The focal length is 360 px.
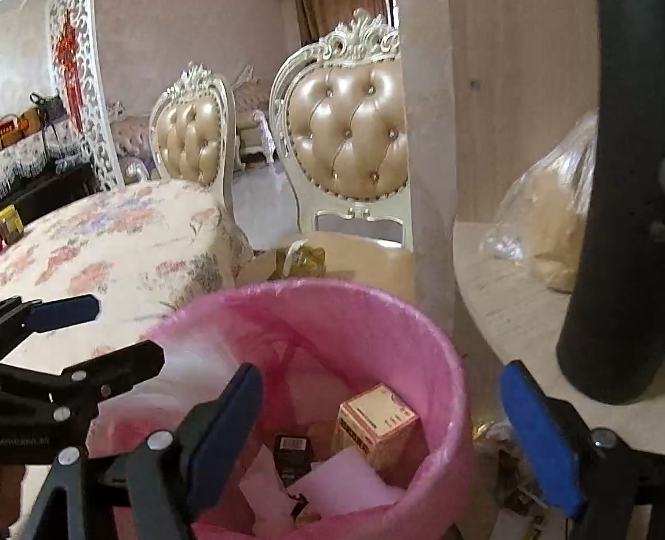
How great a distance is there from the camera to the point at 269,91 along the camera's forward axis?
4.893 metres

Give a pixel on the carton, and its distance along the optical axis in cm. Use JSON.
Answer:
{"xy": [377, 423], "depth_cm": 27.9}

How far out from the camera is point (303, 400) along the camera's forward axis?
1.175ft

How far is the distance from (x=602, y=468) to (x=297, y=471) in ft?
1.057

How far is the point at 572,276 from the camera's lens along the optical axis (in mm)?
205

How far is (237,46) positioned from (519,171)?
5153 mm

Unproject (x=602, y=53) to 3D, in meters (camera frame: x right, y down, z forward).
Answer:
(0.102, -0.088, 0.090)

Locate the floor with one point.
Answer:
(282,194)

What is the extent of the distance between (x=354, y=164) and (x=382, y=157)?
81 mm

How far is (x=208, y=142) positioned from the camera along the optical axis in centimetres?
129.0

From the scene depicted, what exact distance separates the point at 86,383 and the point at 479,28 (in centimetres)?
35.0

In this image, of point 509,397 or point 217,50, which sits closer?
point 509,397

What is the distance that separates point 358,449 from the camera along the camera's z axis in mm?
277

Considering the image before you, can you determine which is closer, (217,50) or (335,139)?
(335,139)

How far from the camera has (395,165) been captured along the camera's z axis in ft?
2.865

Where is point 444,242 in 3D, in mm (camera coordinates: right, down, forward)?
(119, -30, 369)

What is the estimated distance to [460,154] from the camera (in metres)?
0.302

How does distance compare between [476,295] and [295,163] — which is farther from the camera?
[295,163]

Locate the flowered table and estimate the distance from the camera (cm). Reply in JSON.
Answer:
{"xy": [111, 247], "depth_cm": 53.2}

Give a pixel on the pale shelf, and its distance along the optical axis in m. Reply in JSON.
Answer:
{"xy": [506, 299], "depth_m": 0.226}

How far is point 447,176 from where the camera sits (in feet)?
1.077
